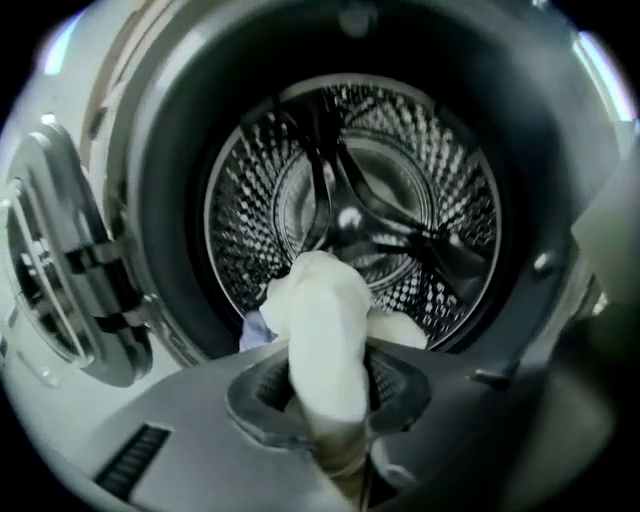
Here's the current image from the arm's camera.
depth of the spot at (210, 341) ... 14 cm
